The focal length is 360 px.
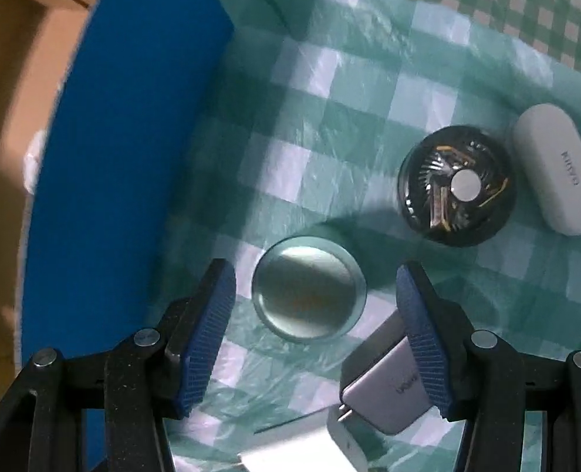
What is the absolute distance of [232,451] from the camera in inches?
8.41

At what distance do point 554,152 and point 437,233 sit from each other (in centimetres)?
7.6

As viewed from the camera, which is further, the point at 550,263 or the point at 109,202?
the point at 550,263

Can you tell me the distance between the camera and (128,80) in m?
0.12

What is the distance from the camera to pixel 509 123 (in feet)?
0.55

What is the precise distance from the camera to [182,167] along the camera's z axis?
201mm

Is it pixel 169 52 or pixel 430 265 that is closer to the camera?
pixel 169 52

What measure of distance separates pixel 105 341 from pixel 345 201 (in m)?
0.15

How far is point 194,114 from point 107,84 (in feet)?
0.27

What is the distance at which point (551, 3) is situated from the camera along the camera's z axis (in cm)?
41.0

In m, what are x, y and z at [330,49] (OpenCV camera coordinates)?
(0.021, -0.103, 0.182)

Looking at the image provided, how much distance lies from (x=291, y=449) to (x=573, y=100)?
10.25 inches

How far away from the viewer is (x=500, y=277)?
0.18 metres

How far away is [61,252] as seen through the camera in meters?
0.12

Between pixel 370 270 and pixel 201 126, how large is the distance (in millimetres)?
124

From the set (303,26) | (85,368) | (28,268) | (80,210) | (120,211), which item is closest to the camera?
(85,368)

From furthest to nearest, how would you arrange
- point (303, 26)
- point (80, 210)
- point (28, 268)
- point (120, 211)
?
point (303, 26) > point (120, 211) > point (80, 210) > point (28, 268)

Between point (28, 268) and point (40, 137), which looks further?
point (40, 137)

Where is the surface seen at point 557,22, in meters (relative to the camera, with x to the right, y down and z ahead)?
(0.465, -0.351, 0.418)

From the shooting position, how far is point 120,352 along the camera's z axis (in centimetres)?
7.5

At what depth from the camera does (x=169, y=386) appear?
73mm

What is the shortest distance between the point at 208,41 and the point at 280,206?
3.81 inches

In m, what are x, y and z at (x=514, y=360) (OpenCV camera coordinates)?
(0.050, 0.031, 0.068)
